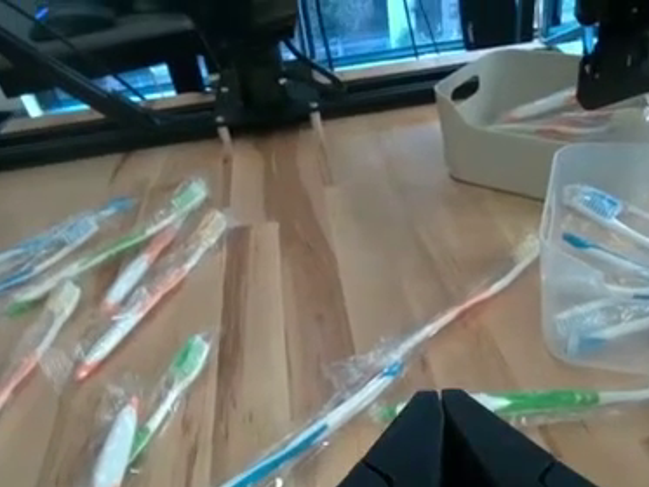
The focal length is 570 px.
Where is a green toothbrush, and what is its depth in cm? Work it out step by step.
Position in the image: (192, 193)
Opposite edges: (9, 314), (206, 186)
Apparent span = √((206 - 9)² + (314 - 186)²) = 235 px
Actual span ≈ 19.1 cm
Depth = focal length × actual span / apparent span = 570 × 19.1 / 235 = 46.3 cm
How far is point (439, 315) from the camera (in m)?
0.38
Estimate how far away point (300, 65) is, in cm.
69.3
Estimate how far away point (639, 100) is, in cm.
42.6
